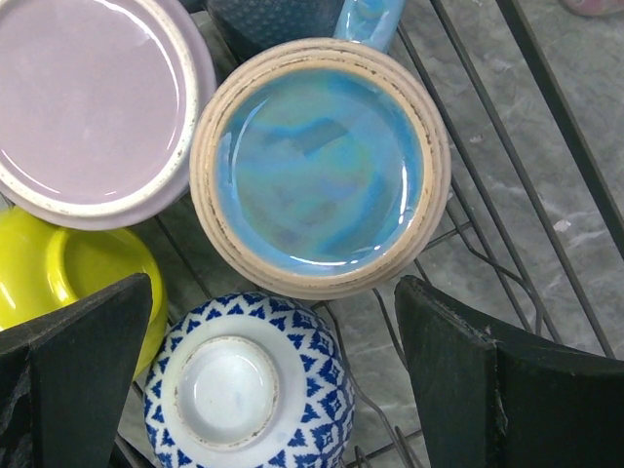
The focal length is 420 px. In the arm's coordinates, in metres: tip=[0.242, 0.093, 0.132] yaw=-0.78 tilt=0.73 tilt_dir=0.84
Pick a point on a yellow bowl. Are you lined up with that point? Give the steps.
Yellow bowl: at (9, 267)
Spot straight below the gripper: (272, 285)
Offset right in the image ≈ -0.104 m
Offset up in the image ≈ 0.003 m
Image right, in the arm's axes = (cos(yaw), sin(yaw)) = (cos(-0.78), sin(-0.78)) = (0.711, -0.703)
Image up, in the arm's axes = (-sin(yaw), cos(yaw)) = (0.703, 0.711)
Move = offset right × image right + offset up × image up = -0.104 × (0.711, -0.703) + 0.003 × (0.703, 0.711) = (-0.072, 0.075) m
Goal = tip + move = (0.242, 0.093) + (-0.072, 0.075) = (0.170, 0.168) m
Distance to move = √((-0.072)² + 0.075²) = 0.104 m
Lined up (within 0.02 m)? 0.104 ≥ 0.02, so no
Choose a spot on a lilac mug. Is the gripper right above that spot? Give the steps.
Lilac mug: at (84, 82)
Spot straight below the gripper: (272, 285)
Offset right in the image ≈ -0.072 m
Offset up in the image ≈ 0.073 m
Image right, in the arm's axes = (cos(yaw), sin(yaw)) = (cos(-0.78), sin(-0.78)) = (0.711, -0.703)
Image up, in the arm's axes = (-sin(yaw), cos(yaw)) = (0.703, 0.711)
Move = offset right × image right + offset up × image up = -0.072 × (0.711, -0.703) + 0.073 × (0.703, 0.711) = (0.000, 0.103) m
Goal = tip + move = (0.242, 0.093) + (0.000, 0.103) = (0.242, 0.196) m
Distance to move = √(0.000² + 0.103²) = 0.103 m
Lined up (within 0.02 m)? 0.103 ≥ 0.02, so no
